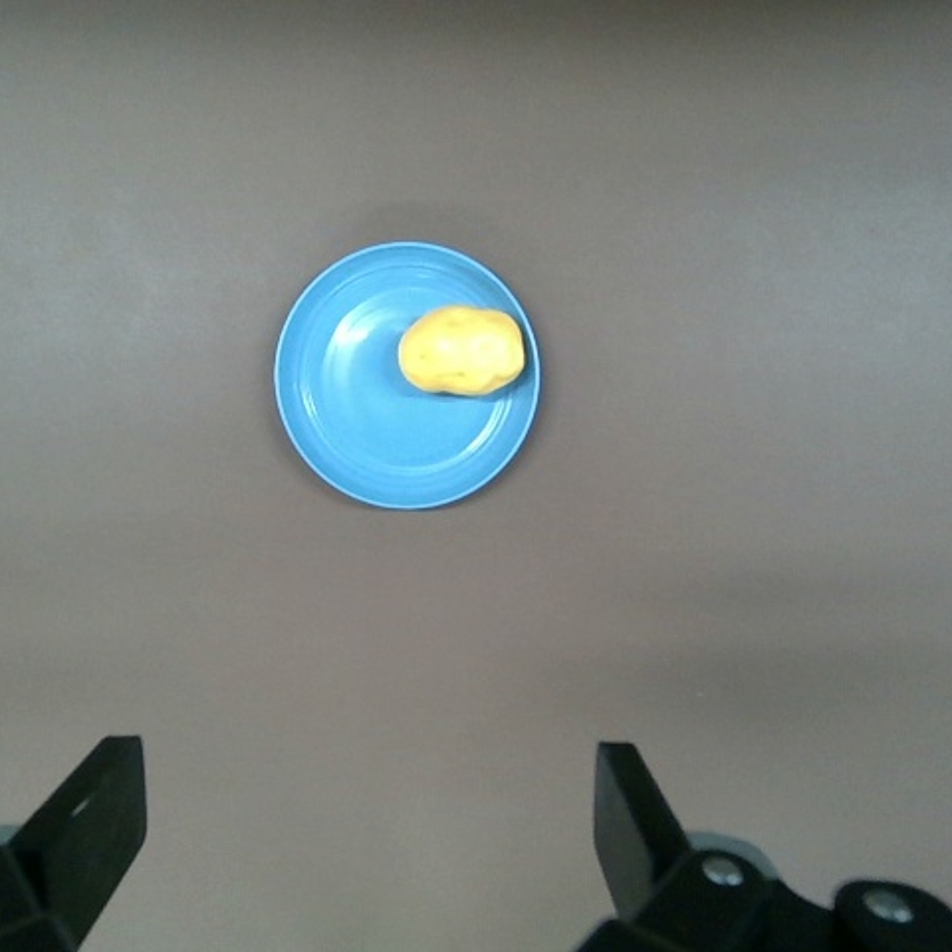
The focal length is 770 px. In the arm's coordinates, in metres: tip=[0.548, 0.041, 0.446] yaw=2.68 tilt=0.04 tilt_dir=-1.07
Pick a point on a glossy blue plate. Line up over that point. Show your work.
Glossy blue plate: at (393, 445)
Spot straight below the gripper: (427, 506)
Gap right in the picture ≈ -0.025 m
Gap up in the picture ≈ 0.047 m
Picture right, in the arm's axes = (cos(yaw), sin(yaw)) = (cos(2.68), sin(2.68)) = (-0.895, 0.445)
Picture up, in the arm's axes = (-sin(yaw), cos(yaw)) = (-0.445, -0.895)
Move = gap right · picture right + gap up · picture up = -0.025 · (-0.895, 0.445) + 0.047 · (-0.445, -0.895) = (0.001, -0.053) m
Goal = tip + move = (0.548, 0.041) + (0.001, -0.053) = (0.549, -0.012) m
Length of the move = √(0.001² + (-0.053)²) = 0.053 m
Lined up before the move (within 0.02 m)? 0.053 ≥ 0.02, so no
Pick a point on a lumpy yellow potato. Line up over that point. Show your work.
Lumpy yellow potato: at (465, 352)
Spot straight below the gripper: (427, 506)
Gap right in the picture ≈ 0.028 m
Gap up in the picture ≈ 0.114 m
Picture right, in the arm's axes = (cos(yaw), sin(yaw)) = (cos(2.68), sin(2.68)) = (-0.895, 0.445)
Picture up, in the arm's axes = (-sin(yaw), cos(yaw)) = (-0.445, -0.895)
Move = gap right · picture right + gap up · picture up = 0.028 · (-0.895, 0.445) + 0.114 · (-0.445, -0.895) = (-0.076, -0.090) m
Goal = tip + move = (0.548, 0.041) + (-0.076, -0.090) = (0.472, -0.049) m
Length of the move = √((-0.076)² + (-0.090)²) = 0.118 m
Lined up before the move (within 0.02 m)? 0.118 ≥ 0.02, so no
